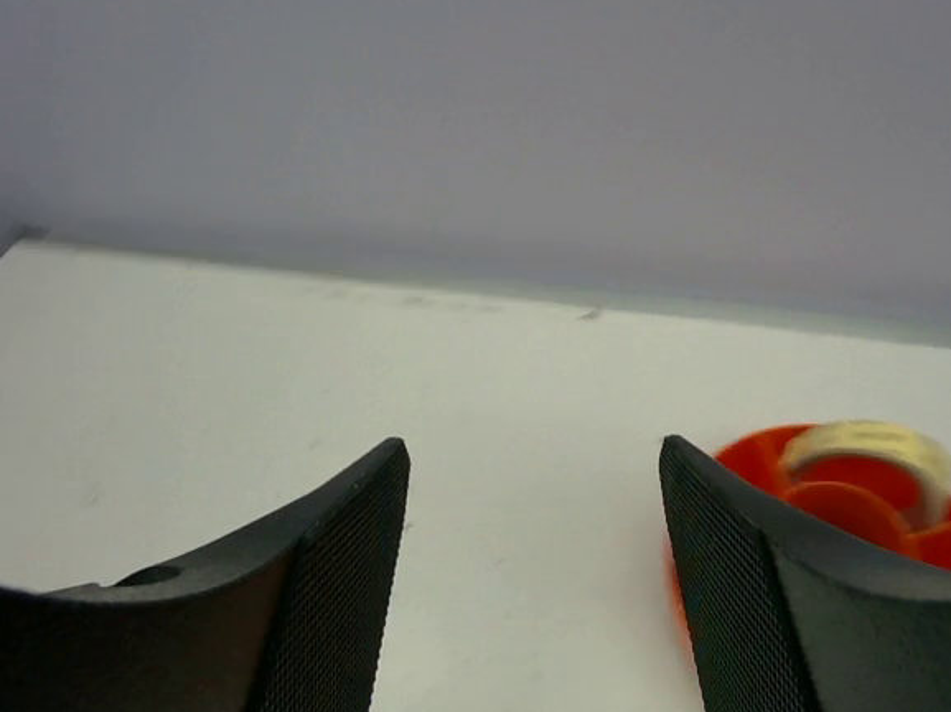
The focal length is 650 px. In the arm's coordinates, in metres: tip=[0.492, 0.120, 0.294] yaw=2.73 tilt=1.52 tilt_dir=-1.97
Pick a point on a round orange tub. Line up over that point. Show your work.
Round orange tub: pixel (948, 523)
Going straight down, the gripper lands at: (618, 678)
Error right in the picture ≈ 0.165 m
Error up in the picture ≈ 0.045 m
Picture right, in the arm's axes = (cos(yaw), sin(yaw)) = (cos(2.73), sin(2.73)) = (-0.916, 0.400)
Picture up, in the arm's axes = (-sin(yaw), cos(yaw)) = (-0.400, -0.916)
Move = error right · picture right + error up · picture up = 0.165 · (-0.916, 0.400) + 0.045 · (-0.400, -0.916) = (-0.169, 0.025) m
New position = tip + move = (0.492, 0.120) + (-0.169, 0.025) = (0.323, 0.145) m
Length of the move = √((-0.169)² + 0.025²) = 0.171 m
Already lined up (within 0.02 m)? 0.171 ≥ 0.02, so no
